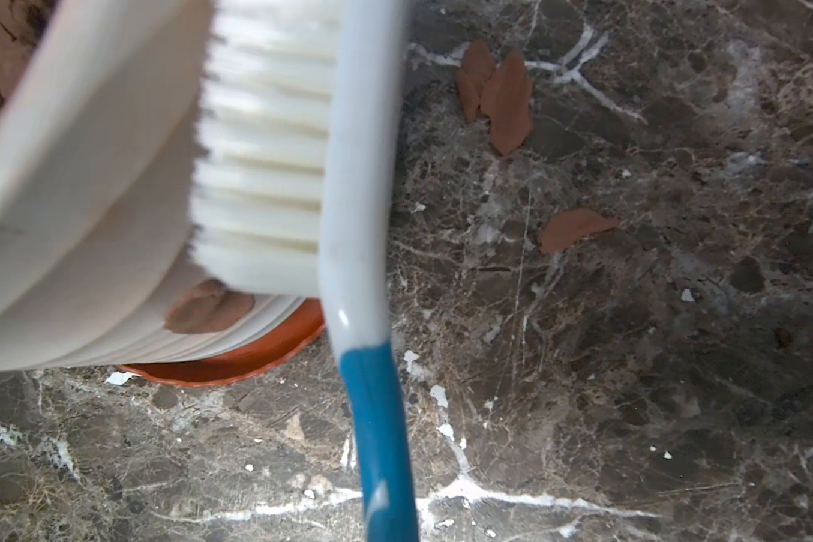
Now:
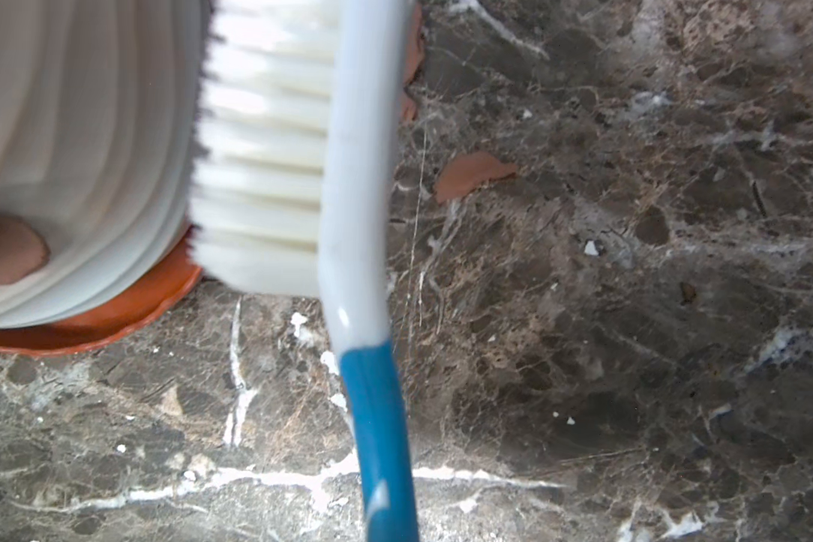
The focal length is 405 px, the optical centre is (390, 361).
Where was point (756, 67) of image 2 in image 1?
out of view
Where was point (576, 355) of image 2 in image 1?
[673, 394]
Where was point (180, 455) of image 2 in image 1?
[301, 475]
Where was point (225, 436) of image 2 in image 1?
[342, 459]
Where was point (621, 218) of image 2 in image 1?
[716, 268]
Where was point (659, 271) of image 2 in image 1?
[754, 317]
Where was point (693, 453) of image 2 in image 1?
[789, 489]
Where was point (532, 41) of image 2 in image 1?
[631, 108]
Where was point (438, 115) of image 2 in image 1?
[543, 175]
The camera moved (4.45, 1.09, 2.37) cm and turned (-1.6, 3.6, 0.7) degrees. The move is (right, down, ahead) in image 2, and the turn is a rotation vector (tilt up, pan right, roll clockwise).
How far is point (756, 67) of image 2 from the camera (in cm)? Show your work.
Match in image 1: out of view, so can't triangulate
Estimated depth ~ 18.8 cm
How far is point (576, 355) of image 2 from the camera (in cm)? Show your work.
Match in image 1: (673, 394)
Lens distortion: small
Without the rotation = (673, 394) rotated by (1.6, -3.6, -0.7) degrees = (637, 378)
Disparity in x = 637 - 576 = 61 px
Pixels from centre = 637 - 390 = 247 px
Depth = (focal length * move right - pixels from centre * move ahead) / disparity = (405 * 4.45 - 247 * 2.37) / 61 = (1802.25 - 585.39) / 61 = 1216.86 / 61 = 19.9 cm
